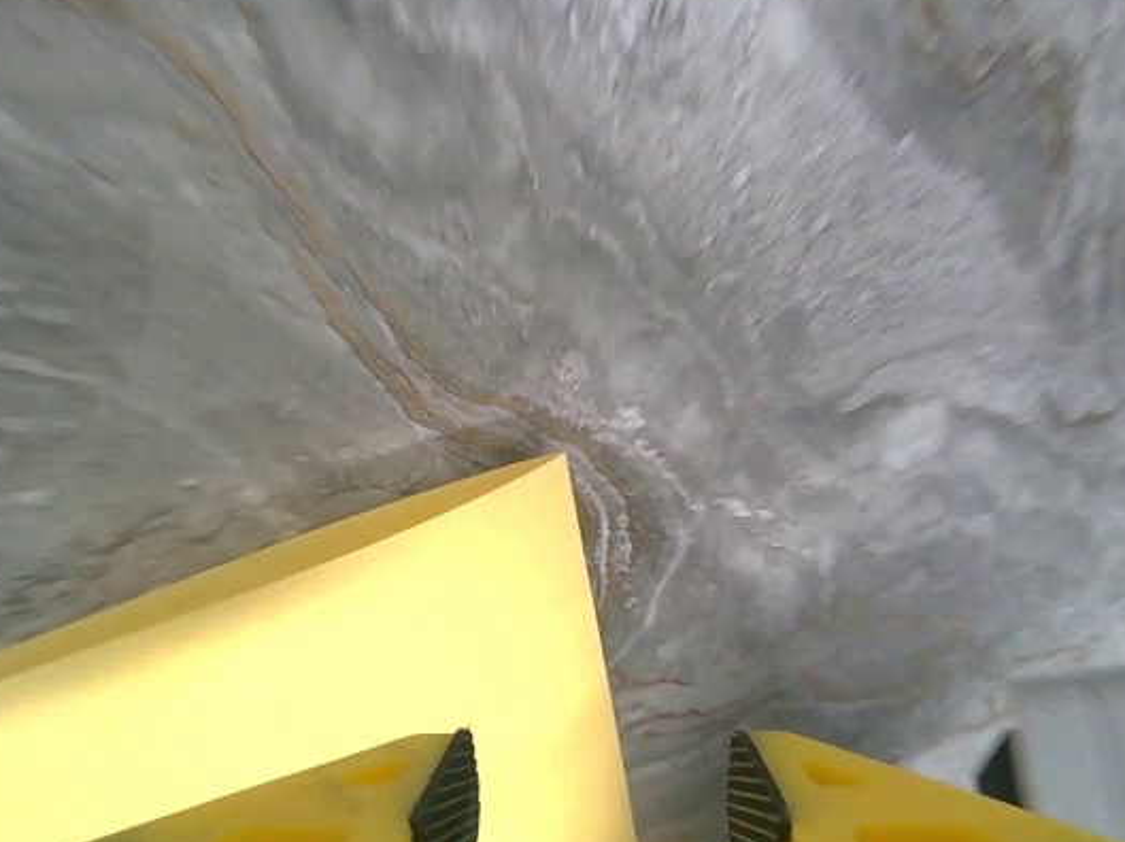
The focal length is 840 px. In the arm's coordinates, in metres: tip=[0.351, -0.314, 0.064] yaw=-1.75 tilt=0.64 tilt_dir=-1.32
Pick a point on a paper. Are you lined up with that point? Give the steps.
Paper: at (328, 677)
Going straight down, the gripper lands at: (435, 638)
Error right in the image ≈ -0.017 m
Error up in the image ≈ -0.002 m
Image right, in the arm's axes = (cos(yaw), sin(yaw)) = (cos(-1.75), sin(-1.75)) = (-0.178, -0.984)
Image up, in the arm's axes = (-sin(yaw), cos(yaw)) = (0.984, -0.178)
Move = error right * image right + error up * image up = -0.017 * (-0.178, -0.984) + (-0.002) * (0.984, -0.178) = (0.001, 0.017) m
Goal = tip + move = (0.351, -0.314) + (0.001, 0.017) = (0.352, -0.297) m
Distance to move = sqrt(0.001^2 + 0.017^2) = 0.017 m
Lined up (within 0.02 m)? 0.017 < 0.02, so yes
